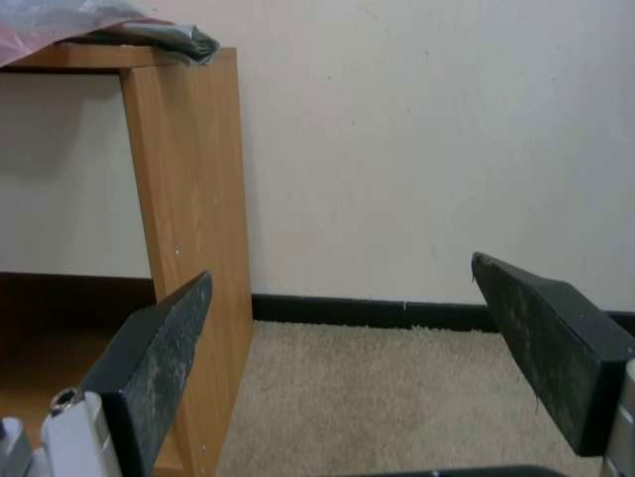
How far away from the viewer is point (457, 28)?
0.583 meters

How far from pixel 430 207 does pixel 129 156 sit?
1.891 feet

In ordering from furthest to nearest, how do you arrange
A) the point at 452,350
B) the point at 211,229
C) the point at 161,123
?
the point at 452,350 > the point at 211,229 > the point at 161,123

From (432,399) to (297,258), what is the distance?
0.355m

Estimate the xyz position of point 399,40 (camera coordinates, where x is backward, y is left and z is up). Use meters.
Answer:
(-0.591, -0.148, 0.274)

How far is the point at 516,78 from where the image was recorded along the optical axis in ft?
1.996

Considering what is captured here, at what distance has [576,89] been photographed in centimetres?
61.2

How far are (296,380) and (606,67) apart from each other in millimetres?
737

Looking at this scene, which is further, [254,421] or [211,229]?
[254,421]

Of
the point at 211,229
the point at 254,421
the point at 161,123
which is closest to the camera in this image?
the point at 161,123

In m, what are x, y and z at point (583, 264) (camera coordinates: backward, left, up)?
(-0.733, -0.605, -0.041)

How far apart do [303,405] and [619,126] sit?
0.738 m

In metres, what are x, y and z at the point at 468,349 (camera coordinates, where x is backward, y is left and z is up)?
(-0.732, -0.340, -0.185)

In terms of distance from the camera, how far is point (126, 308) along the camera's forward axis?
657 millimetres

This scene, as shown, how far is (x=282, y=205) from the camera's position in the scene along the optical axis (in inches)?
27.53

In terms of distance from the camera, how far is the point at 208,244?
0.452 metres

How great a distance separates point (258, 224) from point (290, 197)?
8.6 cm

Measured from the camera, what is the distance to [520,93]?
0.616 metres

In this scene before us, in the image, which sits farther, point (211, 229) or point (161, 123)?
point (211, 229)

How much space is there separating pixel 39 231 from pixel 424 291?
702mm

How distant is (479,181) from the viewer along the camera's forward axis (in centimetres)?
67.5

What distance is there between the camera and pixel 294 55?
602mm

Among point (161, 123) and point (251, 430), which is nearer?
point (161, 123)
